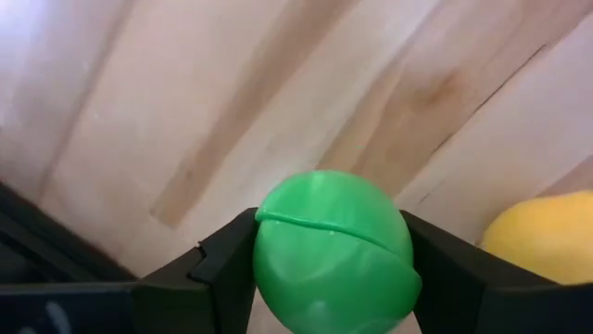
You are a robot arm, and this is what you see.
- I need to know whether the round green plastic fruit at (331, 250) is less than 4.9 centimeters from the hand's fingertips.
= Yes
